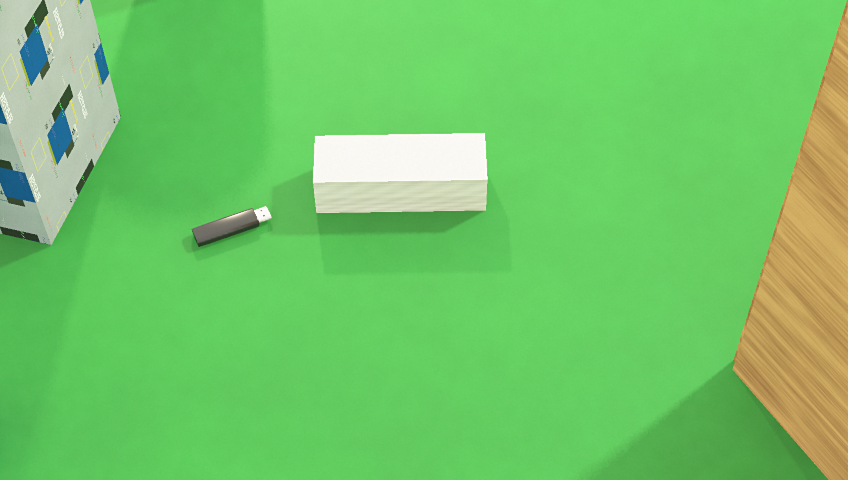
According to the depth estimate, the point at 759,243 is 70.6 cm from the camera.
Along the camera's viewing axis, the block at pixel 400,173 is 70.3 cm out.
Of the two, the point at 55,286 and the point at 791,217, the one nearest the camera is the point at 791,217.
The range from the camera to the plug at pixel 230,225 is 70.7 cm.
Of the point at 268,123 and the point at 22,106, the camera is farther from the point at 268,123.
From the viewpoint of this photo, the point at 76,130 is 70.8 cm away.
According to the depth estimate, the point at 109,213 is 72.0 cm from the camera.
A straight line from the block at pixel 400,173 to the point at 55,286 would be 18.0 cm long.
